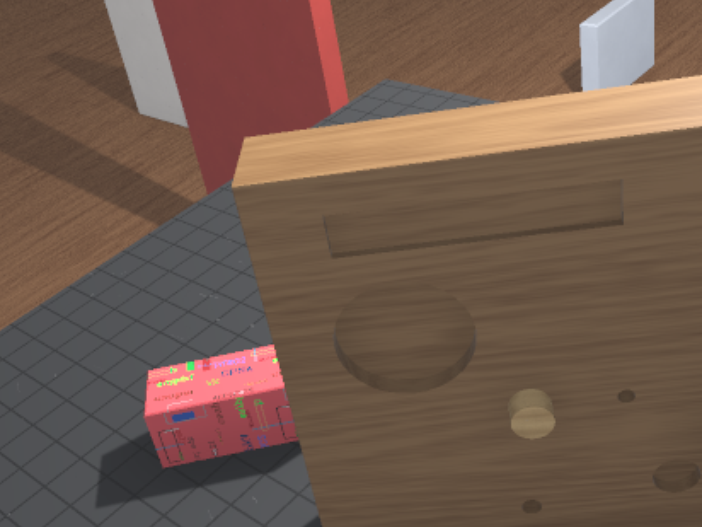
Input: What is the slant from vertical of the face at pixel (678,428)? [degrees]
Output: 0
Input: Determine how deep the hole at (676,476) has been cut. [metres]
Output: 0.006
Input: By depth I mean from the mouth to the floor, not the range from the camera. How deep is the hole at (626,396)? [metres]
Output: 0.004
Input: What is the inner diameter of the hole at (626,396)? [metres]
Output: 0.006
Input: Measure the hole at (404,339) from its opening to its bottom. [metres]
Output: 0.008
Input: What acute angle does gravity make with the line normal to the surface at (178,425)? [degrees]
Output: 90
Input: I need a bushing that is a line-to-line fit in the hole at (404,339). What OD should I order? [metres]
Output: 0.052
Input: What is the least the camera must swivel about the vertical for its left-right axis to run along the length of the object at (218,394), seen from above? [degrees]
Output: 7
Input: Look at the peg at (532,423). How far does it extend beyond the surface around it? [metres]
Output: 0.010
